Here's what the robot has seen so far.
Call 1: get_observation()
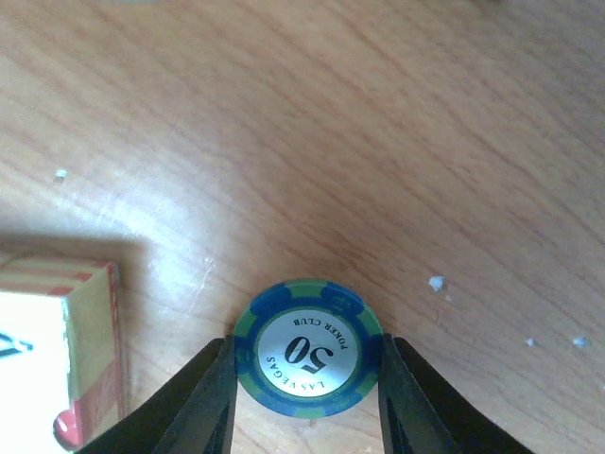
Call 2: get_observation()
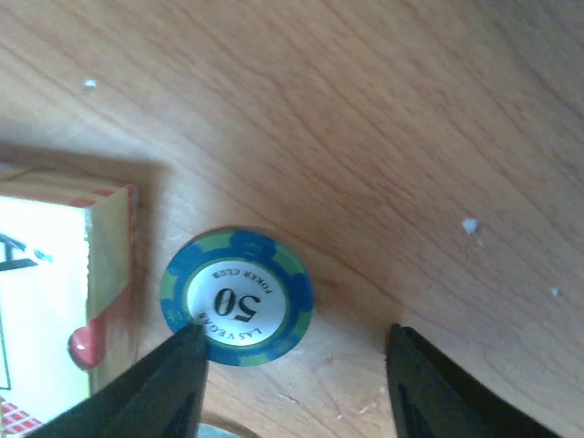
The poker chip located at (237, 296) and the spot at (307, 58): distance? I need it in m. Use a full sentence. Measured in 3D, the distance from the poker chip located at (237, 296) to the spot at (307, 58) is 0.058 meters.
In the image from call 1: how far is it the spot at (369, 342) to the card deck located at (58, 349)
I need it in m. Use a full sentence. A straight line from the spot at (369, 342) to the card deck located at (58, 349) would be 0.069 meters long.
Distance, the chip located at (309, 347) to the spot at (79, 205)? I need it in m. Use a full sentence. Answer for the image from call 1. The distance of the chip located at (309, 347) from the spot at (79, 205) is about 0.066 meters.
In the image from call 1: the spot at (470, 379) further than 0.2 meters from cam no
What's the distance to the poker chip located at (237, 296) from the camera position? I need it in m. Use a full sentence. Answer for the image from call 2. Relative to the camera, the poker chip located at (237, 296) sits at a depth of 0.090 meters.
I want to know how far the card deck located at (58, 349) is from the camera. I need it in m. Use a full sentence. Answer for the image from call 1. Looking through the camera, the card deck located at (58, 349) is about 0.077 meters away.
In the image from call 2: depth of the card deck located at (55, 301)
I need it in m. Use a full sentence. The z-distance from the camera to the card deck located at (55, 301) is 0.073 meters.
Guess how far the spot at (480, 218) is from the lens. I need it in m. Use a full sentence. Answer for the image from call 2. Relative to the camera, the spot at (480, 218) sits at a depth of 0.087 meters.
